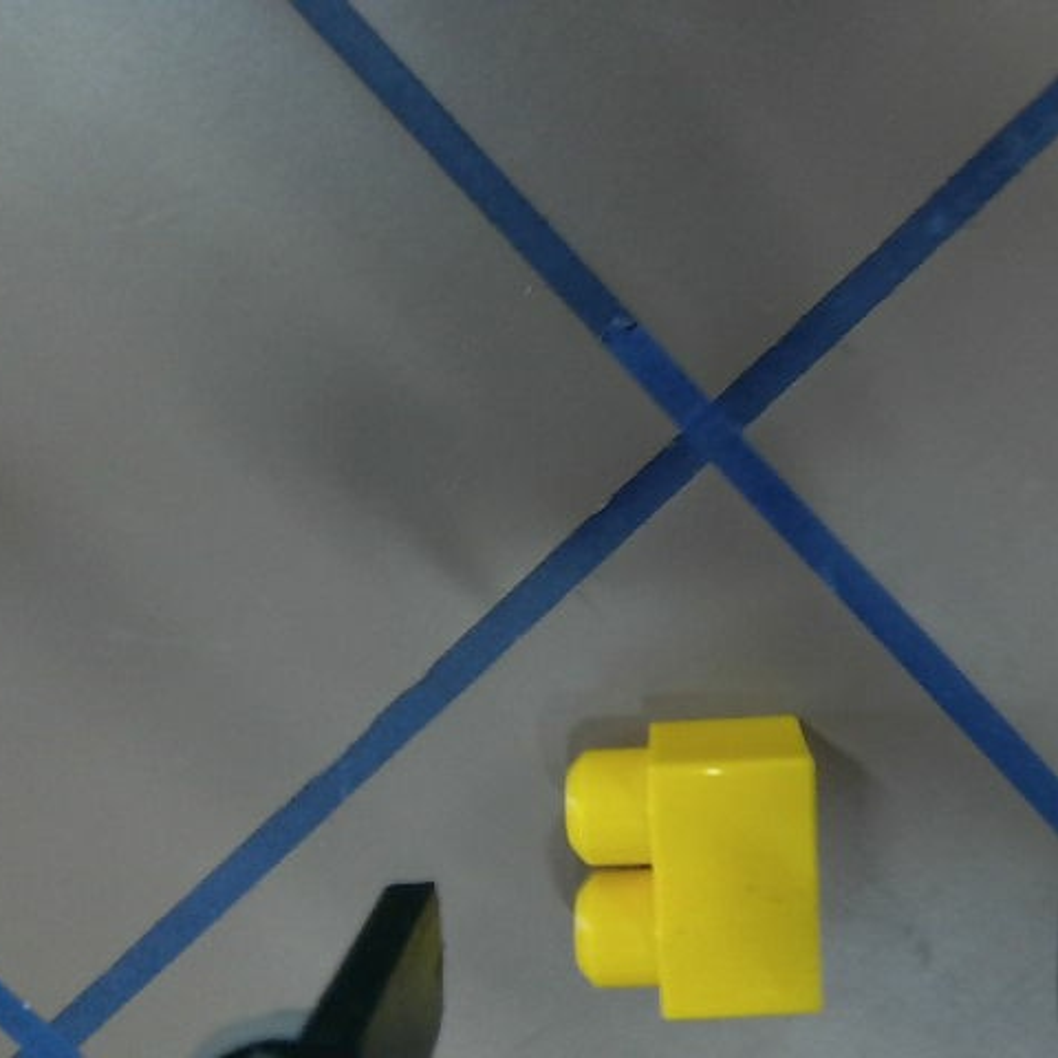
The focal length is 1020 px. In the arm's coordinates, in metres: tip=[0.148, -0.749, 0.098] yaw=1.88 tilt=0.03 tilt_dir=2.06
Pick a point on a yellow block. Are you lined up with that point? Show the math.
Yellow block: pixel (704, 913)
Going straight down, the gripper lands at: (726, 748)
Gap right in the picture ≈ -0.006 m
Gap up in the picture ≈ -0.037 m
Picture right, in the arm's axes = (cos(yaw), sin(yaw)) = (cos(1.88), sin(1.88)) = (-0.304, 0.953)
Picture up, in the arm's axes = (-sin(yaw), cos(yaw)) = (-0.953, -0.304)
Move = gap right × picture right + gap up × picture up = -0.006 × (-0.304, 0.953) + (-0.037) × (-0.953, -0.304) = (0.037, 0.006) m
New position = tip + move = (0.148, -0.749) + (0.037, 0.006) = (0.185, -0.743) m
Distance to move = √(0.037² + 0.006²) = 0.037 m
Lined up (within 0.02 m)? 0.037 ≥ 0.02, so no
